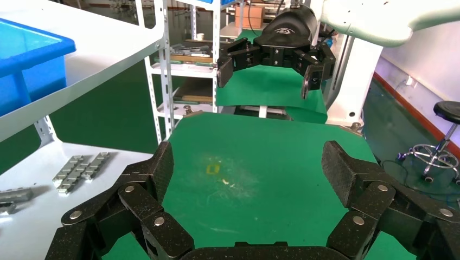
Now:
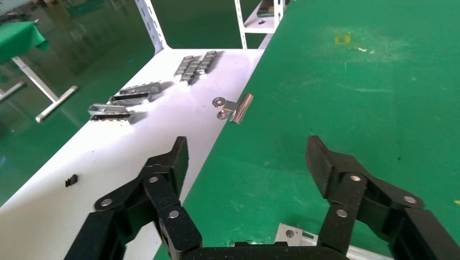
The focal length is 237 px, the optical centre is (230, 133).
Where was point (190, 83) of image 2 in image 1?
[70, 191]
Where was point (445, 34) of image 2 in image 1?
[284, 173]
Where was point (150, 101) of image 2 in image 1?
[12, 212]
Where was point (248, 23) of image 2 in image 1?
[162, 107]
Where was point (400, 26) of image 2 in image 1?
[257, 161]
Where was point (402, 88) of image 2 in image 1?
[245, 228]
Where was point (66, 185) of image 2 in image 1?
out of view
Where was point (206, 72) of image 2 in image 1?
[92, 177]
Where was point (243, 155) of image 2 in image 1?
out of view
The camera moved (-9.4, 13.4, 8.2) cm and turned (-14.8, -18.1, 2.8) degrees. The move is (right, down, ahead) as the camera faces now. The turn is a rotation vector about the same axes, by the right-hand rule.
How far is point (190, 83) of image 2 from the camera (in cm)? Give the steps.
Same point in image 1: (70, 191)
Lens distortion: small
Corrected for the turn = (70, 191) rotated by (14.8, 18.1, -2.8) degrees = (166, 130)
Parallax in y = 130 − 83 = 47 px
Pixels from centre = 130 − 133 = -3 px
Depth = (focal length × move down − pixels from centre × move ahead) / parallax = (237 × 13.4 − (-3) × 8.2) / 47 = (3175.8 − (-24.6)) / 47 = 3200.4 / 47 = 68.1 cm
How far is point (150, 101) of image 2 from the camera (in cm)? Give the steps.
Same point in image 1: (12, 212)
Lens distortion: small
Corrected for the turn = (12, 212) rotated by (14.8, 18.1, -2.8) degrees = (130, 146)
Parallax in y = 146 − 101 = 45 px
Pixels from centre = 146 − 133 = 13 px
Depth = (focal length × move down − pixels from centre × move ahead) / parallax = (237 × 13.4 − 13 × 8.2) / 45 = (3175.8 − 106.6) / 45 = 3069.2 / 45 = 68.2 cm
